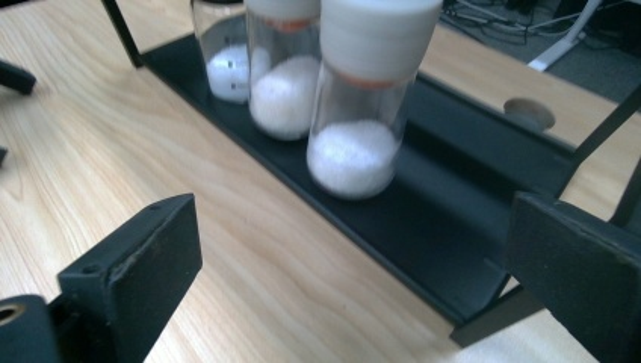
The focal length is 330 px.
Looking at this photo, is the spot at (74, 142) or the spot at (260, 345) farther from where the picture was taken?
Answer: The spot at (74, 142)
Less than 10 cm from the camera: is that where the spot at (324, 227) is?
Answer: Nope
Is the spot at (248, 150) nearer the camera than the spot at (407, 82), or is it the reverse?
Answer: The spot at (407, 82)
Tell me how far into the scene the spot at (256, 86) sits, measured from the camera. Round it.
Answer: 25 cm
Is the spot at (623, 171) less than 50 cm from the camera?
Answer: Yep
Can you measure the spot at (260, 345) to the spot at (407, 82)? Round it.
Answer: 17 cm
